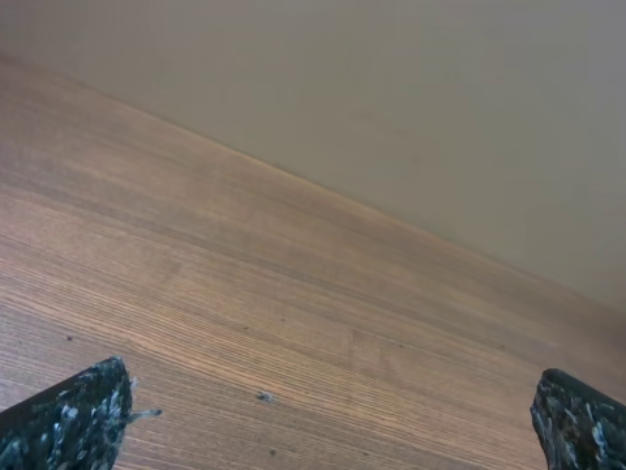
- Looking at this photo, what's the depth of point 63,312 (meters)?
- approx. 0.288 meters
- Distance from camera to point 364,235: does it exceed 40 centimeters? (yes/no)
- yes
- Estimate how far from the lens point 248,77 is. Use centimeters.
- approx. 56.5 centimeters
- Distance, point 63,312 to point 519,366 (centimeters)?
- approx. 42.8 centimeters
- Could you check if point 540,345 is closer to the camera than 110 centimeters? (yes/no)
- yes
